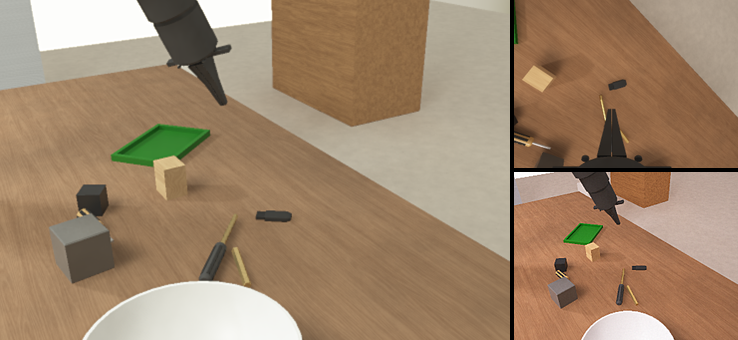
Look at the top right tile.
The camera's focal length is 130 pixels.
<question>How far away from the viewer does the block at (539, 78) sit?
Options: 11.3 centimeters | 21.1 centimeters</question>
<answer>21.1 centimeters</answer>
<question>Where along the depth axis is point (736, 24), counting from the camera?
Options: 74.1 centimeters | 223.8 centimeters | 107.1 centimeters | 154.8 centimeters</question>
<answer>154.8 centimeters</answer>
<question>distance camera the screwdriver at (522, 139)
Options: 16.2 centimeters | 23.7 centimeters</question>
<answer>23.7 centimeters</answer>
<question>How far off is point (571, 111) from whoever took this picture?
Options: 54.4 centimeters | 15.0 centimeters | 7.9 centimeters | 28.6 centimeters</question>
<answer>28.6 centimeters</answer>
<question>Estimate how far from the lens point (726, 117) is.
Options: 22.6 centimeters | 15.3 centimeters | 49.7 centimeters | 33.5 centimeters</question>
<answer>49.7 centimeters</answer>
<question>Depth reading at point (515, 148)?
Options: 11.9 centimeters | 24.9 centimeters</question>
<answer>24.9 centimeters</answer>
<question>Is point (650, 152) located more distant from the camera compared to point (518, 159)?
Options: No | Yes</question>
<answer>Yes</answer>
<question>Farther one, the plug at (617, 85) or point (662, 61)?
Options: point (662, 61) | the plug at (617, 85)</question>
<answer>point (662, 61)</answer>
